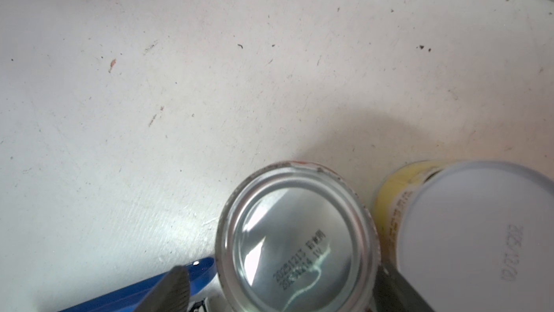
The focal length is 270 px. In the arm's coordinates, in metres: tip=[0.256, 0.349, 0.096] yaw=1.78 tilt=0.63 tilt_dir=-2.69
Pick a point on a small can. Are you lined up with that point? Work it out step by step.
Small can: at (297, 248)
Spot straight below the gripper: (282, 268)
Gap right in the image ≈ 0.006 m
Gap up in the image ≈ 0.008 m
Image right, in the arm's axes = (cos(yaw), sin(yaw)) = (cos(1.78), sin(1.78)) = (-0.208, 0.978)
Image up, in the arm's axes = (-sin(yaw), cos(yaw)) = (-0.978, -0.208)
Move = gap right * image right + gap up * image up = 0.006 * (-0.208, 0.978) + 0.008 * (-0.978, -0.208) = (-0.009, 0.004) m
New position = tip + move = (0.256, 0.349) + (-0.009, 0.004) = (0.247, 0.353) m
Length of the move = sqrt((-0.009)^2 + 0.004^2) = 0.010 m
Lined up (within 0.02 m)? 0.010 < 0.02, so yes
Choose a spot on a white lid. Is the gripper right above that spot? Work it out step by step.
White lid: at (500, 254)
Spot straight below the gripper: (282, 268)
Gap right in the image ≈ 0.086 m
Gap up in the image ≈ 0.004 m
Image right, in the arm's axes = (cos(yaw), sin(yaw)) = (cos(1.78), sin(1.78)) = (-0.208, 0.978)
Image up, in the arm's axes = (-sin(yaw), cos(yaw)) = (-0.978, -0.208)
Move = gap right * image right + gap up * image up = 0.086 * (-0.208, 0.978) + 0.004 * (-0.978, -0.208) = (-0.022, 0.083) m
New position = tip + move = (0.256, 0.349) + (-0.022, 0.083) = (0.234, 0.432) m
Length of the move = sqrt((-0.022)^2 + 0.083^2) = 0.086 m
Lined up (within 0.02 m)? 0.086 >= 0.02, so no
